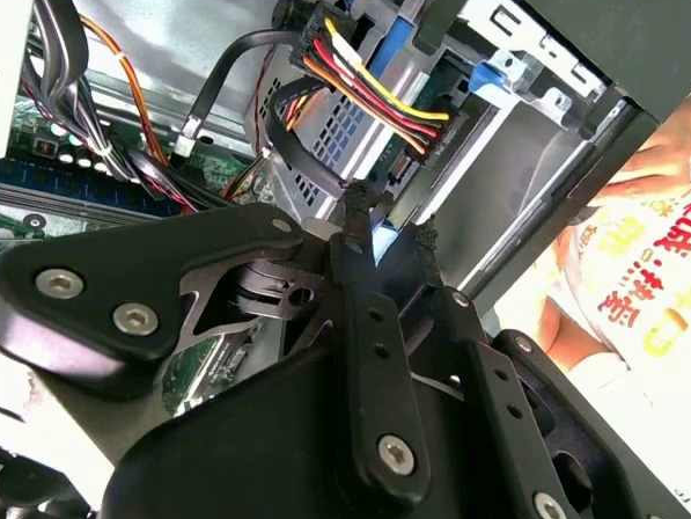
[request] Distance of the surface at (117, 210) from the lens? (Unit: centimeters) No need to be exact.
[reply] 27 cm
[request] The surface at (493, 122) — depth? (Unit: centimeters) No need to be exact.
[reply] 19 cm
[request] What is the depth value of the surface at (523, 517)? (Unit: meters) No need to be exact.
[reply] 0.06 m
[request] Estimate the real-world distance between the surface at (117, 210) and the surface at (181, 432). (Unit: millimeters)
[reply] 240 mm
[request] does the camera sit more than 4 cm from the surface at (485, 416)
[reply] Yes
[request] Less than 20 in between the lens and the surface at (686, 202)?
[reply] No
